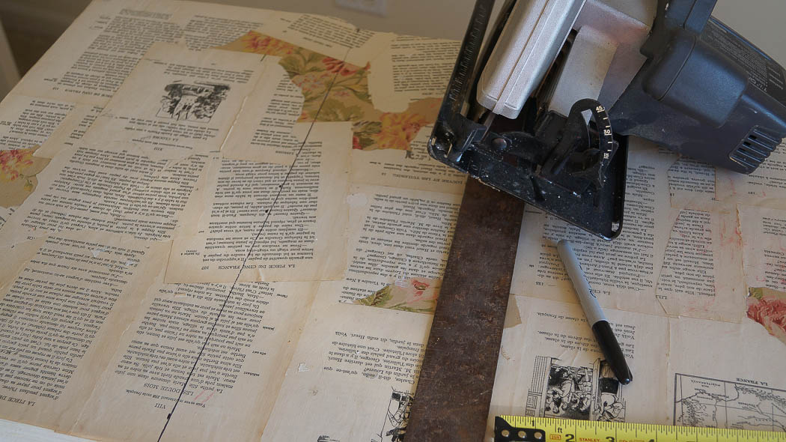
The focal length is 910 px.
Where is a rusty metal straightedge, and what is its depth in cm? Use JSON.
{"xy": [468, 320], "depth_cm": 62.1}
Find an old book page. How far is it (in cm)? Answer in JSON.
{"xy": [177, 101], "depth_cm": 76.9}
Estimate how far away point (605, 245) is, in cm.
65.8
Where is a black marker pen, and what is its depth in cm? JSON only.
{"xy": [594, 314], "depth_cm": 61.4}
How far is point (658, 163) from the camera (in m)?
0.707
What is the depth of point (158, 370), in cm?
61.0
